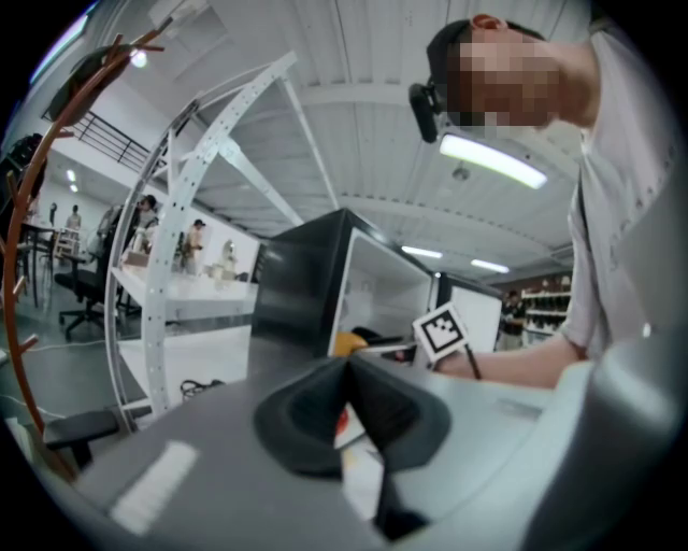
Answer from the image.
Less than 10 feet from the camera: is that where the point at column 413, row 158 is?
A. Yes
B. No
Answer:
A. Yes
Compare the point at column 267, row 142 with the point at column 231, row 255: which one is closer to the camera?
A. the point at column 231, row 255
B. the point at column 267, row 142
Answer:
B. the point at column 267, row 142
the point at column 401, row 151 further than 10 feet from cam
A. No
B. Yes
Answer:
A. No
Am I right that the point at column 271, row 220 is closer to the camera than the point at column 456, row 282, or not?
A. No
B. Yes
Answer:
A. No
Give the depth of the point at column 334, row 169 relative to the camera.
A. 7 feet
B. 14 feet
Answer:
A. 7 feet
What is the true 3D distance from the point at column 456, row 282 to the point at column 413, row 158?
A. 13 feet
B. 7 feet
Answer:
B. 7 feet
